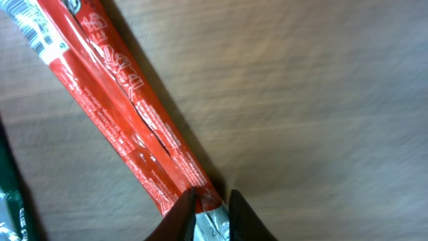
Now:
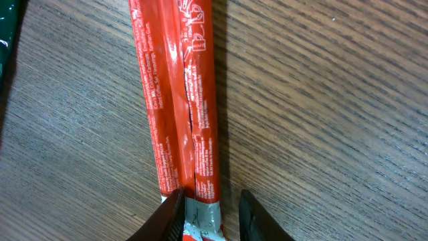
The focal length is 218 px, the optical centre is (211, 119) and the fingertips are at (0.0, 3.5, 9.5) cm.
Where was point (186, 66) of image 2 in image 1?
[135, 104]
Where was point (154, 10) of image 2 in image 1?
[85, 75]
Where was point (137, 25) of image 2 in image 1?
[78, 93]
